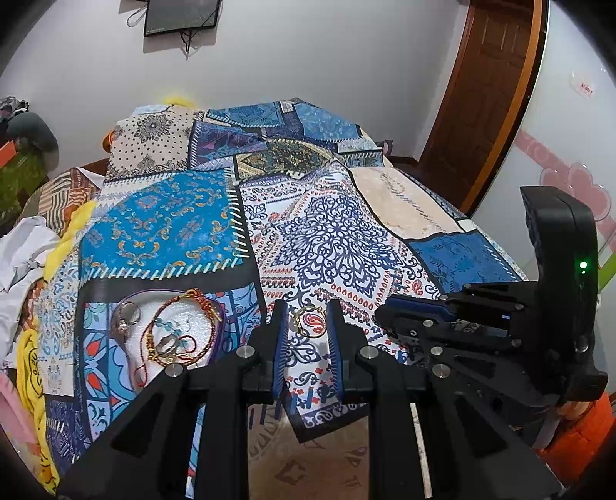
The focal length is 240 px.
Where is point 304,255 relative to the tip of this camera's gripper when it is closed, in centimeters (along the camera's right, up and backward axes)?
(-0.3, 2.8, -8.1)

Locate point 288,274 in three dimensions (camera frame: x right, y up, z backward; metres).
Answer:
(-0.017, -0.022, -0.203)

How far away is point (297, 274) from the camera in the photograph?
19.7 centimetres

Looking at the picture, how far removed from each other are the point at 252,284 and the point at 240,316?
0.035 metres

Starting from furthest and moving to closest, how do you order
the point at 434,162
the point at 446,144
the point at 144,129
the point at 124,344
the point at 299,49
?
the point at 434,162 > the point at 446,144 > the point at 299,49 > the point at 144,129 > the point at 124,344

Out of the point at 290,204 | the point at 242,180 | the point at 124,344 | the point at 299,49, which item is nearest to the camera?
the point at 124,344

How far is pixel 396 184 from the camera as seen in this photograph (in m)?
0.411

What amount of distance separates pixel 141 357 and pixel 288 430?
0.123m

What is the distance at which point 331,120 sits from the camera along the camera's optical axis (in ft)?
2.329

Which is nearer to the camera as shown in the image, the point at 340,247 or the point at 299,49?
the point at 340,247

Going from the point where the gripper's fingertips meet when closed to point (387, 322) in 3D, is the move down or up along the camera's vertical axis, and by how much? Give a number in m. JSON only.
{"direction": "down", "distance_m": 0.021}

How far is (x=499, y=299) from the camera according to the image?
0.130m

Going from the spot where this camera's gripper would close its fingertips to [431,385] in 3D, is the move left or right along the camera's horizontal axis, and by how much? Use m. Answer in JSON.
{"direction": "right", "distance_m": 0.040}

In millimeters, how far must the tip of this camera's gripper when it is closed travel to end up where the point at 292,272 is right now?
74

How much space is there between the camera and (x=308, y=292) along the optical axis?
0.185m

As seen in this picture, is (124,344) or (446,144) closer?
(124,344)

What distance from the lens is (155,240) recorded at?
0.239m

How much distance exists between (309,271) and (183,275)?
13.4 centimetres

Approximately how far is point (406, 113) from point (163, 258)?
2.140 metres

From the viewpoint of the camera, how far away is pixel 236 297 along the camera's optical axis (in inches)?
8.49

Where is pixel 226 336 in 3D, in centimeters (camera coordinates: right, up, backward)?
(-6.6, -7.1, -17.3)

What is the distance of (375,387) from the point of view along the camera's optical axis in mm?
64

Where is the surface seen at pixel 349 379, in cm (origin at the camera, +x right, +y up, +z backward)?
(1.4, -4.4, -7.0)

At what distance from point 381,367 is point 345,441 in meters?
0.078

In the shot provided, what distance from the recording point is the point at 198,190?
316 millimetres

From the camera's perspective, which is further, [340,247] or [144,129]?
[144,129]

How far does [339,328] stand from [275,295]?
0.346 feet
